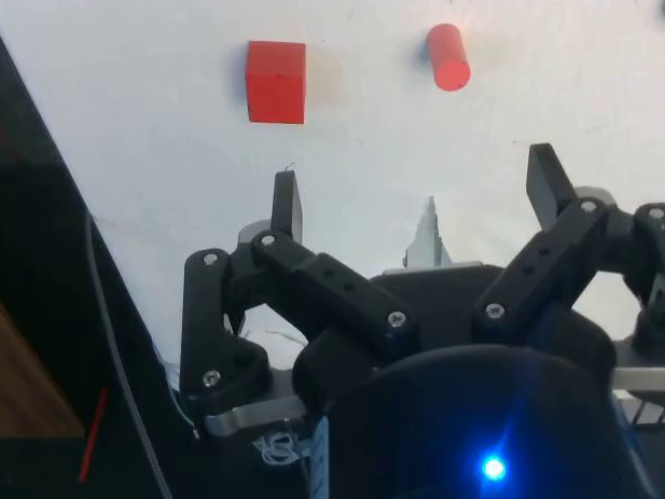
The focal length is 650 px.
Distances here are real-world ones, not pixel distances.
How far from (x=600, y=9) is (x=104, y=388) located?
996 mm

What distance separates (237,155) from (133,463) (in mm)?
651

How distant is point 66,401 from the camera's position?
3.532 feet

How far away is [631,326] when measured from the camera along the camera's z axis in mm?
856

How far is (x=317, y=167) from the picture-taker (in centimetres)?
67.6

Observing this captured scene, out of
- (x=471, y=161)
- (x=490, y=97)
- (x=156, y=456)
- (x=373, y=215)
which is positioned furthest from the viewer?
(x=156, y=456)

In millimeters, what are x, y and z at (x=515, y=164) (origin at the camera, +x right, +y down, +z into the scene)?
(185, -86, 667)

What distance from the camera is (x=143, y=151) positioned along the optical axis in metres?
0.666

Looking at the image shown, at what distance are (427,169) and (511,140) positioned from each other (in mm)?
86

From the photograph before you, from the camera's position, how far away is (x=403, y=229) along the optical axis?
73.6cm

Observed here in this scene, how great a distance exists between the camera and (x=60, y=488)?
106.1 centimetres

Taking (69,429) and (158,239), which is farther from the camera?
(69,429)

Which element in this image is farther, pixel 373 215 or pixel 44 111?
pixel 373 215

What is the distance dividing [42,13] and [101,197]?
0.678 feet

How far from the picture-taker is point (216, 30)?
571 mm

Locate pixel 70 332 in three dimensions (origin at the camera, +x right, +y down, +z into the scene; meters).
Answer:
(-0.505, 0.160, 1.270)

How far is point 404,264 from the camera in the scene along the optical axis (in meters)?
0.777
